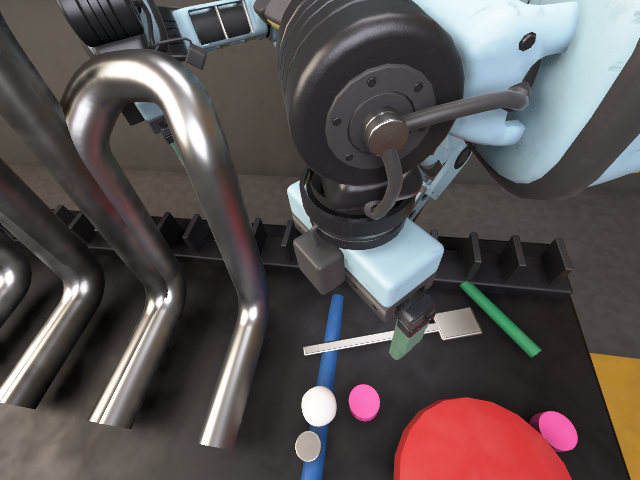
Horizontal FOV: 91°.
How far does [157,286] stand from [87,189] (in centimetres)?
19.7

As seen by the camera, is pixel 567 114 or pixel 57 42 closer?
pixel 567 114

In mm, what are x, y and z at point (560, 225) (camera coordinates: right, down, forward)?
(1188, -72, 1543)

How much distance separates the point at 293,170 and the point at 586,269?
5.069 feet

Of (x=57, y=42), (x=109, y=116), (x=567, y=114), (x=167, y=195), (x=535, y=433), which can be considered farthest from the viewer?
(x=167, y=195)

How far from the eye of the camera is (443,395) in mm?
465

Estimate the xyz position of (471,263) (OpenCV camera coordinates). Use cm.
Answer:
(24.7, 3.8, 50.9)

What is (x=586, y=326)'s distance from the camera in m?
1.249

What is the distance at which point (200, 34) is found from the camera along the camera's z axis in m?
0.652

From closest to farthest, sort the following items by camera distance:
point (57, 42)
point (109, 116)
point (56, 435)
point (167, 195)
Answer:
point (109, 116), point (56, 435), point (57, 42), point (167, 195)

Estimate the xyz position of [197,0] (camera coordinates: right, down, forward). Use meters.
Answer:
(-0.490, -0.957, 1.249)

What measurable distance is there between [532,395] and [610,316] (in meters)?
1.187

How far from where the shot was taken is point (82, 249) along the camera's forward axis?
0.541m

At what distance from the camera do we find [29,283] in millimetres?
621

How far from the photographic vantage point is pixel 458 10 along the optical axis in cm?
11.8

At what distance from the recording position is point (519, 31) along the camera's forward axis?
10.7 cm

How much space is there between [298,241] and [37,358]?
1.808ft

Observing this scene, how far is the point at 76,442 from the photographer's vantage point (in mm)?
476

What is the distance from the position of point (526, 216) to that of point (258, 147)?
58.39 inches

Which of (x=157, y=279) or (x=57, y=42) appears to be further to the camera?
(x=57, y=42)

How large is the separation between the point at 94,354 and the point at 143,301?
115 millimetres

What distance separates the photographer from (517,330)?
18.95 inches

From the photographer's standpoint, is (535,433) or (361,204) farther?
(535,433)
